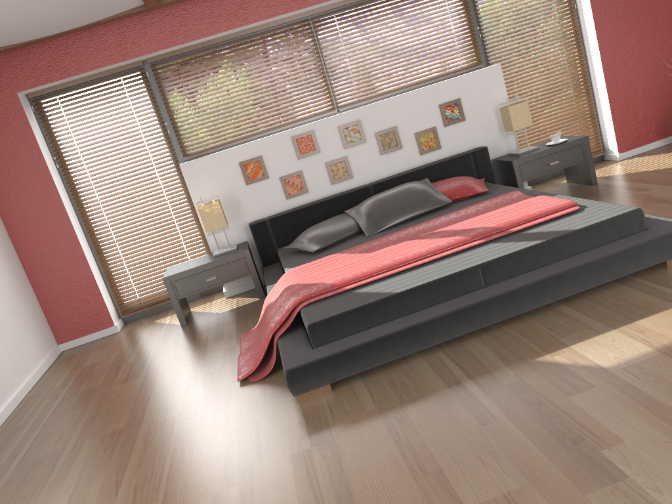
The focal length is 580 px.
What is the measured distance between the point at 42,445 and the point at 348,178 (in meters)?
3.05

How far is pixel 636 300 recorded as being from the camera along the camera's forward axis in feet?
8.94

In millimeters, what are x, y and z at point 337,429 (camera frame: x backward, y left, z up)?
(-2432, -7, -742)

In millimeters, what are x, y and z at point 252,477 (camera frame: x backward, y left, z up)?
(-2280, 325, -883)

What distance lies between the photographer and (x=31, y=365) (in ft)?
14.4

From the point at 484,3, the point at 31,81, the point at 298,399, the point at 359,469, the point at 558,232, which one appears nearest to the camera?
the point at 359,469

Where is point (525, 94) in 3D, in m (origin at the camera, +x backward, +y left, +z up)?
(-5.48, -1.78, 1.48)

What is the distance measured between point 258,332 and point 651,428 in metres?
2.40

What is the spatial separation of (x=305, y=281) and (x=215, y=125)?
2249 mm

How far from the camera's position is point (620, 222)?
3.01 m

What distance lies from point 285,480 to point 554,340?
4.32 ft

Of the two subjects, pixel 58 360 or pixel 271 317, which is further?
pixel 58 360

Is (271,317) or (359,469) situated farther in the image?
(271,317)

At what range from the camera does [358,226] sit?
4.41 m

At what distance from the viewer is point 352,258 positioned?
3691mm

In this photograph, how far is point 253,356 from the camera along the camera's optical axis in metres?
3.31

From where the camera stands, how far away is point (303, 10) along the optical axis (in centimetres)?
492

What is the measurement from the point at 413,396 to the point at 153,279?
3.35m

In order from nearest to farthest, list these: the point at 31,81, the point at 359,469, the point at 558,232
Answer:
the point at 359,469, the point at 558,232, the point at 31,81

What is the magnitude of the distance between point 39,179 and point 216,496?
3521 millimetres

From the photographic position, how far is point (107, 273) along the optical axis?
513 centimetres

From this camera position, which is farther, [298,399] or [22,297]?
[22,297]

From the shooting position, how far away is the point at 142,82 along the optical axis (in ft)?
16.1
